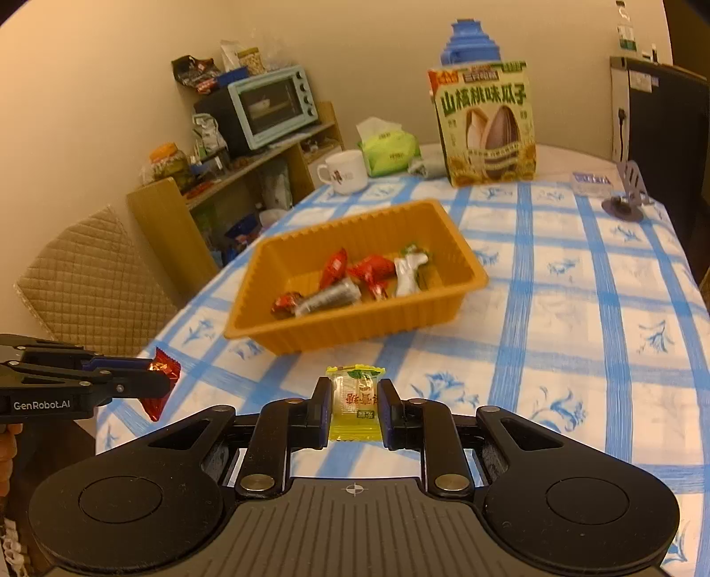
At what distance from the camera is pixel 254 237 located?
4.099ft

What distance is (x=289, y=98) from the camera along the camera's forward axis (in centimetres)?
123.6

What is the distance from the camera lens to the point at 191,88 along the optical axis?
43.25 inches

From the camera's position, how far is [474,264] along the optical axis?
317mm

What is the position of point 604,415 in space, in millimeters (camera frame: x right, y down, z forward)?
(221, 96, 221)

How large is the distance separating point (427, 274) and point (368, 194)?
13.06 inches

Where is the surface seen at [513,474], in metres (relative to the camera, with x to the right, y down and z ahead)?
(0.032, 0.034, 0.056)

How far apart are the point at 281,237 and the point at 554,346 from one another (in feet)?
1.275

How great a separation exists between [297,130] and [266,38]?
538 mm

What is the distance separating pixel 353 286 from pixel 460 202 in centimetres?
29.7

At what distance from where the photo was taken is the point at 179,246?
101.4cm

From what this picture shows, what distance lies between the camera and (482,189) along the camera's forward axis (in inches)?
22.98

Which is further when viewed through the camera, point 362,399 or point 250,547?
point 362,399

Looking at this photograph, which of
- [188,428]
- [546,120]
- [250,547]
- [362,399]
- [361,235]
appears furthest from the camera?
[546,120]

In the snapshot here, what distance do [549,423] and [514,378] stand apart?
0.057 meters

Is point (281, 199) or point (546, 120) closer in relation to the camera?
point (546, 120)

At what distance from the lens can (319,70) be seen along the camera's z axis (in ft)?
4.019

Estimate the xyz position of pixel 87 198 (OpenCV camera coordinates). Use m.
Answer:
(-0.957, -0.390, 0.853)

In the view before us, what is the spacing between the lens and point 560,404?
246mm

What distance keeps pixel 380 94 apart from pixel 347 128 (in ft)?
0.821

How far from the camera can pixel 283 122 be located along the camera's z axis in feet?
4.053

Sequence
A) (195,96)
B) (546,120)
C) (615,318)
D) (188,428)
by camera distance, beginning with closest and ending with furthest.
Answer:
(188,428)
(615,318)
(546,120)
(195,96)
